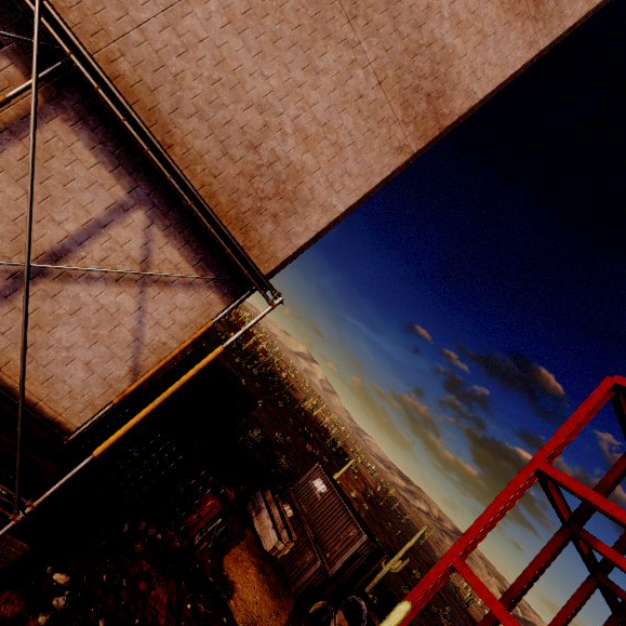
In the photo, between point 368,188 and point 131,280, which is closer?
point 131,280

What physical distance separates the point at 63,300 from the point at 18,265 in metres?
0.72

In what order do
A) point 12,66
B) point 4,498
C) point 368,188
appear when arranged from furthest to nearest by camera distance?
point 368,188 > point 12,66 > point 4,498

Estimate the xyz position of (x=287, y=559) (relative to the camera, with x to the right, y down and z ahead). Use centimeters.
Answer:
(-143, 1366, 1918)

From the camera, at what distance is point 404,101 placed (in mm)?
6737

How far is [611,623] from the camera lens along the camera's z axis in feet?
51.1

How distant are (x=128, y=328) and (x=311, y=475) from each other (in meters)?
20.1

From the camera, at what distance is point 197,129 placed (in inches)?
219

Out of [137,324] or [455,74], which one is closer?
[137,324]

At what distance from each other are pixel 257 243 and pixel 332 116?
8.83ft

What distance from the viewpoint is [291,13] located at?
225 inches

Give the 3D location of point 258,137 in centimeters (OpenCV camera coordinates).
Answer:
(-92, -300, 592)

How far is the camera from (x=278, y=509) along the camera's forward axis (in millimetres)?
21374

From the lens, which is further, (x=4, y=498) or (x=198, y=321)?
(x=198, y=321)

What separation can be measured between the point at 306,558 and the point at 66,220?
1994cm

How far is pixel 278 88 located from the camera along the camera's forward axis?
5874 millimetres

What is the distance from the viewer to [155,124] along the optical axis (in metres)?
5.35

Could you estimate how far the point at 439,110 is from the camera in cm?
705

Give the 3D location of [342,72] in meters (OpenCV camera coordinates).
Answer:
(0.52, -4.31, 6.20)

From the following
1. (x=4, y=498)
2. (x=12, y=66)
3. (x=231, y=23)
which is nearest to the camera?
(x=4, y=498)

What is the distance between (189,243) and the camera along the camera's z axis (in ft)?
19.2

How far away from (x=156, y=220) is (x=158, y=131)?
1341 millimetres

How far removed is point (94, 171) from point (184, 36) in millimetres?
2459
